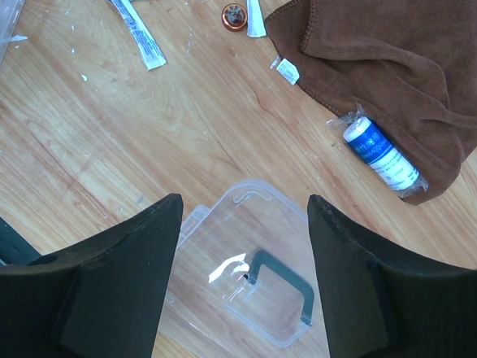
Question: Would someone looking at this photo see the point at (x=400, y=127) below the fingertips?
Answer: no

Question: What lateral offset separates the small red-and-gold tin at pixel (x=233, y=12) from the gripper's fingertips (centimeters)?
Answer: 1.7 cm to the left

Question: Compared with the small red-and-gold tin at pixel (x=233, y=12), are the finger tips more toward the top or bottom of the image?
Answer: bottom

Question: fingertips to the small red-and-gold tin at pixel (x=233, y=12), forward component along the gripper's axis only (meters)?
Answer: ~0.230 m

